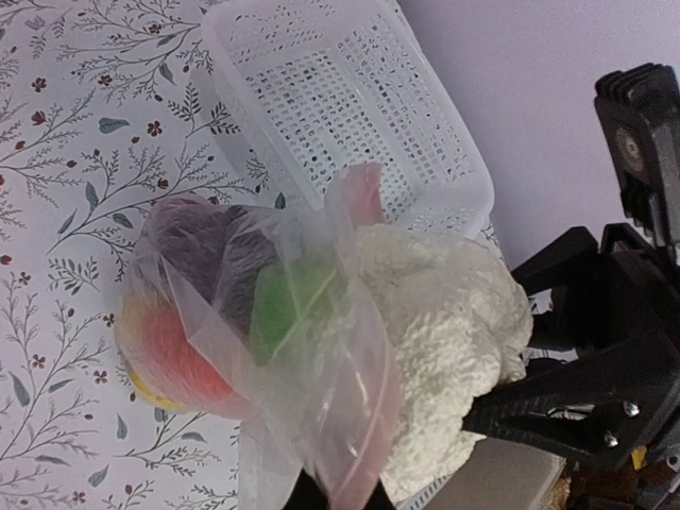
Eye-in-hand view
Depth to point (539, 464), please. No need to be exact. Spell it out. Twenty-seven inches.
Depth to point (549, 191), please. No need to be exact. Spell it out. Twenty-three inches.
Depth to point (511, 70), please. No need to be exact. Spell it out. Twenty-one inches.
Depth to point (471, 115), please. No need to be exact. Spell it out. Twenty-five inches.
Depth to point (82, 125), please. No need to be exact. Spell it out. Eleven inches.
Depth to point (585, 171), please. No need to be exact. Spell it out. Twenty inches.
